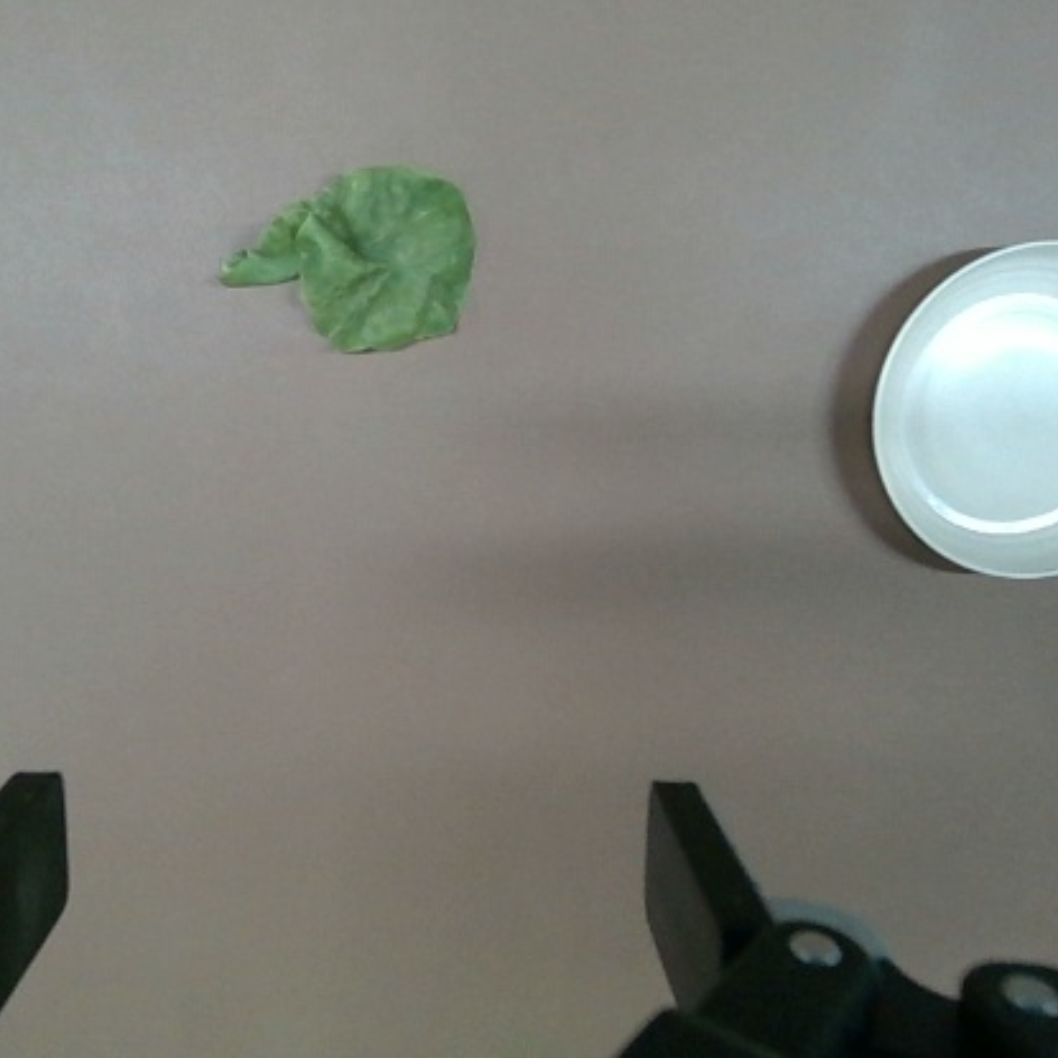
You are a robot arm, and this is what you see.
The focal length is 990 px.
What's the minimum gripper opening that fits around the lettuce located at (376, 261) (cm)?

11.1 cm

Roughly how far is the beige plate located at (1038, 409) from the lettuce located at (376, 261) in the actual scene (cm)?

40.5 cm

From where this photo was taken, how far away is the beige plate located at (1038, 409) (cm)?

58.8 cm

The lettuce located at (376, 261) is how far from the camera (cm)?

56.1 cm

